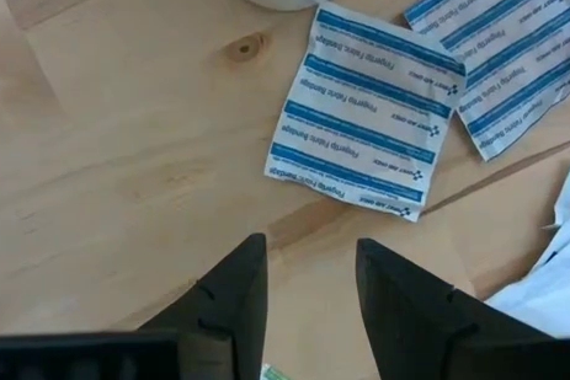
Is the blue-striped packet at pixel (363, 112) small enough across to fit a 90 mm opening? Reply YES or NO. YES
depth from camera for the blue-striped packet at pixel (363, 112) 150 mm
